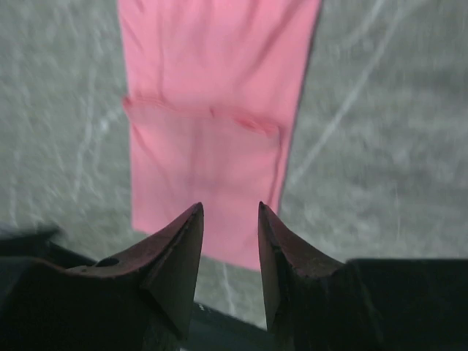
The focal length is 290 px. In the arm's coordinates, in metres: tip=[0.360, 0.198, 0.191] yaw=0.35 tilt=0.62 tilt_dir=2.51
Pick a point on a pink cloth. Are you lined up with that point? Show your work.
Pink cloth: at (215, 66)
Where the gripper would land if lowered vertically: (299, 135)
Error right in the picture ≈ -0.095 m
Error up in the picture ≈ 0.069 m
Picture right, in the arm's axes = (cos(yaw), sin(yaw)) = (cos(0.35), sin(0.35)) = (0.939, 0.343)
Picture up, in the arm's axes = (-sin(yaw), cos(yaw)) = (-0.343, 0.939)
Move = error right × picture right + error up × picture up = -0.095 × (0.939, 0.343) + 0.069 × (-0.343, 0.939) = (-0.113, 0.032) m
Target = tip + move = (0.360, 0.198) + (-0.113, 0.032) = (0.247, 0.230) m
Distance to move = √((-0.113)² + 0.032²) = 0.117 m
Lined up (within 0.02 m)? 0.117 ≥ 0.02, so no
